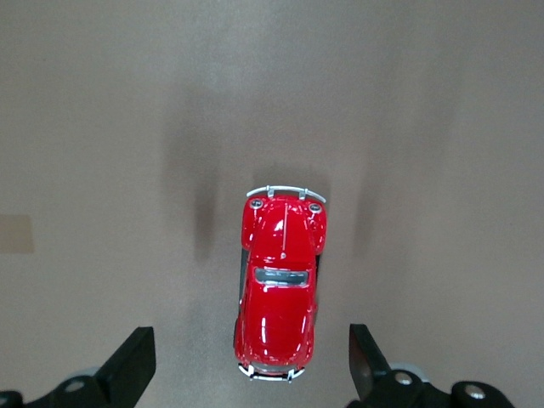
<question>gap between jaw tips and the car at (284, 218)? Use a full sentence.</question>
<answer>The straight-line distance between the gripper tips and the car at (284, 218) is 0.059 m.</answer>
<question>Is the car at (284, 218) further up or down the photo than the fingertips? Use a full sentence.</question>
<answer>In the photo, the car at (284, 218) appears further up.</answer>
